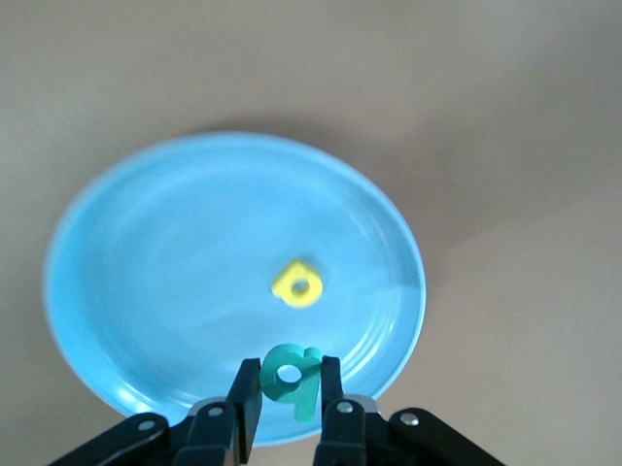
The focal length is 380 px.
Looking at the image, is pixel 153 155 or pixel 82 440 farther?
pixel 82 440

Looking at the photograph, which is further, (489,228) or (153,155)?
(489,228)

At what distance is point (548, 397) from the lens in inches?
11.23

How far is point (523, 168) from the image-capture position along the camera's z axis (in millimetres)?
205

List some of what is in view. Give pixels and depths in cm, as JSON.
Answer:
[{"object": "blue plate", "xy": [147, 262], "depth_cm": 20.2}]

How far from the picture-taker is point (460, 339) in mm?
253

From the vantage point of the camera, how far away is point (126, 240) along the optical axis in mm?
194

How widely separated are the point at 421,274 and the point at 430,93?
3.62 inches

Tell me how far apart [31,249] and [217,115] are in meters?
0.126

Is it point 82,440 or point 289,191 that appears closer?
point 289,191

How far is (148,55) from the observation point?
0.167m

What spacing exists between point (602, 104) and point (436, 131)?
0.289 feet

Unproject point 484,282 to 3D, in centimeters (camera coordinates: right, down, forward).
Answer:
(10.7, 2.8, 23.5)

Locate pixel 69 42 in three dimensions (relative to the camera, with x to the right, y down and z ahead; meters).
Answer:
(-0.106, -0.085, 0.162)

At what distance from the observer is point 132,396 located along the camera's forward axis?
22.3cm

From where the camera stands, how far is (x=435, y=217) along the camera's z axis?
0.213 m

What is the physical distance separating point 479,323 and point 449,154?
11.9 centimetres

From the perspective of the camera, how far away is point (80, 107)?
17.3 centimetres
